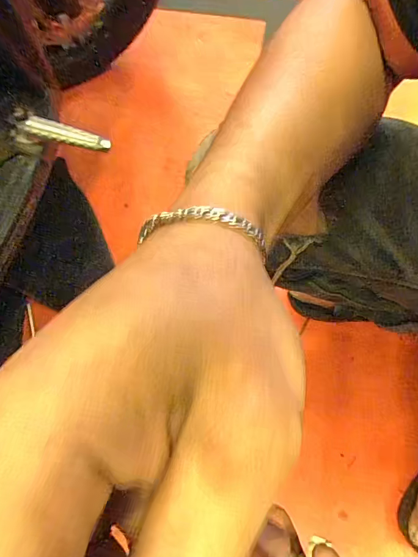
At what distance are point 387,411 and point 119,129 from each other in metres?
0.705

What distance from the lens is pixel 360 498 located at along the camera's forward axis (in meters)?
0.499

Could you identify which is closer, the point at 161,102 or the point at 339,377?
the point at 339,377

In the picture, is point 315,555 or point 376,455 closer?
point 315,555

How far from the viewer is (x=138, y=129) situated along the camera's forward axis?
0.748 m

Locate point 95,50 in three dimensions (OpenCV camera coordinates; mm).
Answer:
(-243, -485, 765)

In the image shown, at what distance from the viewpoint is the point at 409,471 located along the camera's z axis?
512 mm

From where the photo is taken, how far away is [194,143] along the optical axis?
2.488 ft

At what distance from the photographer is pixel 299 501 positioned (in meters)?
0.495

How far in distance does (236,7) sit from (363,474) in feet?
3.727

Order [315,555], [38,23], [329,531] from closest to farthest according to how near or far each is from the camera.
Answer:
[315,555] → [329,531] → [38,23]

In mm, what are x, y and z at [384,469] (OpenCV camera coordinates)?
(251, 273, 514)

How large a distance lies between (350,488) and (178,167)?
0.637 meters

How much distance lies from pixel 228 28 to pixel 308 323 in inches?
31.23

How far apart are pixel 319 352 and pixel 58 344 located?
1.840ft

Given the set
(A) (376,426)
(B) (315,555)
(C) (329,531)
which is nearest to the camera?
(B) (315,555)

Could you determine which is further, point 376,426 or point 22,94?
point 22,94

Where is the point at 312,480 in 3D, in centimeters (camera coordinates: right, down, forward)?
(14.6, 28.6, 50.7)

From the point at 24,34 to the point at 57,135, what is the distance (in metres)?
0.475

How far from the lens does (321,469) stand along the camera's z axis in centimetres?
51.4

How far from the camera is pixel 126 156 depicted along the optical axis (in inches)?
28.66

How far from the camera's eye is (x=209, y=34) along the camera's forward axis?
0.910 meters

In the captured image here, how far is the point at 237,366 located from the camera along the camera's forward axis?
7.2 centimetres
